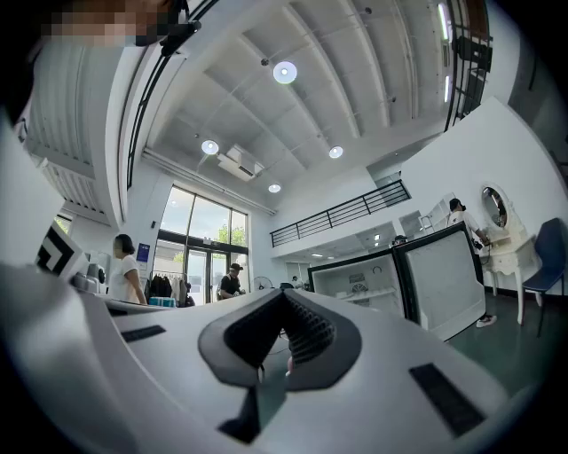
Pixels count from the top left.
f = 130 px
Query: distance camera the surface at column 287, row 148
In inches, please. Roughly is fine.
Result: 192 inches
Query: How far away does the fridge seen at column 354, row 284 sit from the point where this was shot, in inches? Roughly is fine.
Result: 26 inches
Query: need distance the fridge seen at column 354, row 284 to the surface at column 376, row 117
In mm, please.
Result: 6479 millimetres
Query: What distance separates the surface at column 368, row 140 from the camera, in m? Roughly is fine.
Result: 4.57 metres
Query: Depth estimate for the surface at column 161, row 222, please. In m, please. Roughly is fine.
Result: 3.16 metres
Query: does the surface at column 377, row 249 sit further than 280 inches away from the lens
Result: no
